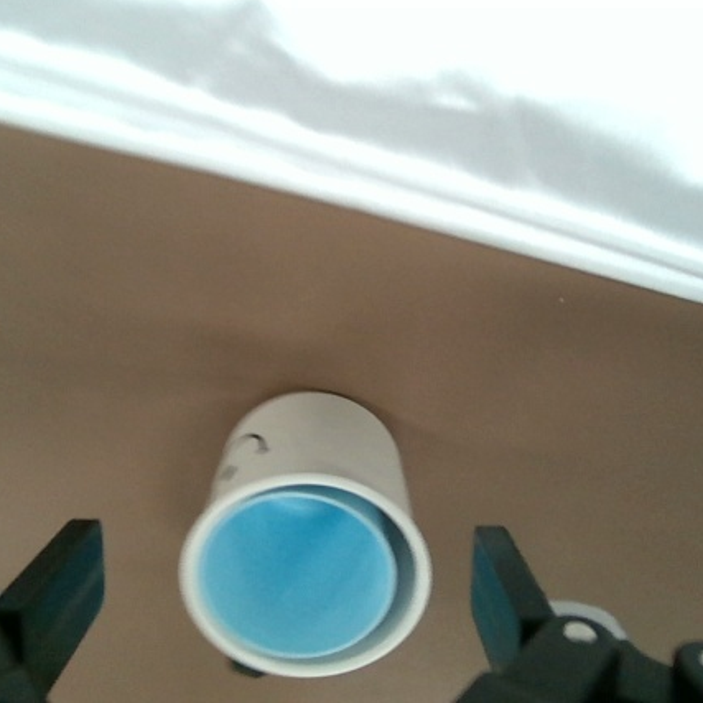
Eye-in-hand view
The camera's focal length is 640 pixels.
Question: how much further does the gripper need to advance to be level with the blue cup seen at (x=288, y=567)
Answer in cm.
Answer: 8.9cm

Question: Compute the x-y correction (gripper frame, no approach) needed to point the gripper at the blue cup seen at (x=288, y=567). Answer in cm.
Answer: left by 0.6cm, then down by 4.8cm

